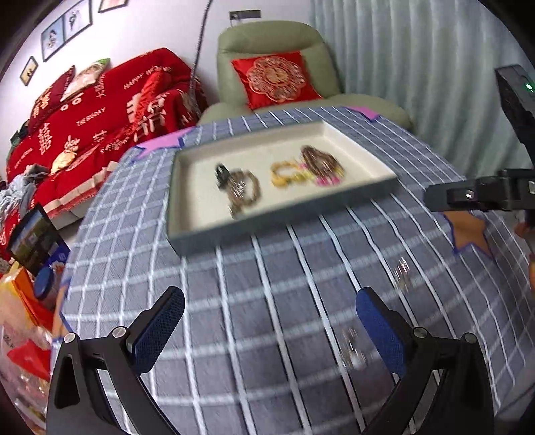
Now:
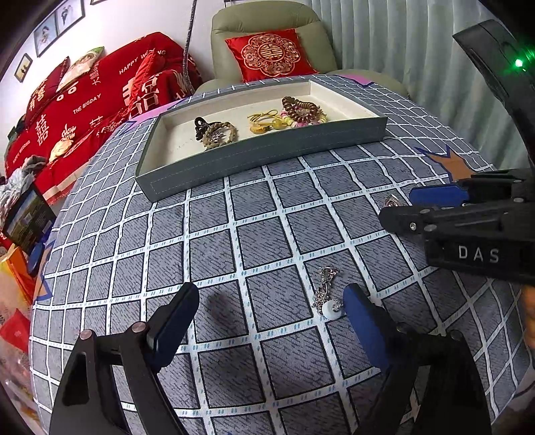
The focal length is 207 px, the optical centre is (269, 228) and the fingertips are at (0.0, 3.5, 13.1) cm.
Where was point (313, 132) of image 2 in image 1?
[334, 195]
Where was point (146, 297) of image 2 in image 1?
[193, 356]
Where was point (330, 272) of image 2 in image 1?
[350, 332]
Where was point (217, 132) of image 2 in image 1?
[240, 184]
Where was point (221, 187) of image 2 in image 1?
[251, 247]
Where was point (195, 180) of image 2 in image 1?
[224, 237]
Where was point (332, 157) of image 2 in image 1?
[350, 217]
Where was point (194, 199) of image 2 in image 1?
[227, 263]
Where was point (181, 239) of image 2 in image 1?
[220, 302]
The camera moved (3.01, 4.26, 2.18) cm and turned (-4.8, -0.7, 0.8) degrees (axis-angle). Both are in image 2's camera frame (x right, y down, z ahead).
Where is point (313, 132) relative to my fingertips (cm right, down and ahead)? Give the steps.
In image 1: (334, 195)
Lens distortion: too large to triangulate
Depth by eye: about 18.6 cm
Right of the camera: about 4.4 cm
Down from the camera: about -9.5 cm
Offset = (right, down, depth) - fingertips = (4.4, -9.5, 18.6) - (0.0, 3.5, 13.1) = (4.4, -13.0, 5.5) cm
Would closing now pinch that exact spot? no
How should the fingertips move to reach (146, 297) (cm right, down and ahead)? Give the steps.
In image 1: (193, 356)
Lens distortion: too large to triangulate
Depth by eye: about 12.7 cm
Right of the camera: about -9.1 cm
Down from the camera: about 5.0 cm
Offset = (right, down, depth) - fingertips = (-9.1, 5.0, 12.7) - (0.0, 3.5, 13.1) = (-9.1, 1.5, -0.4) cm
Would closing now pinch that exact spot? no
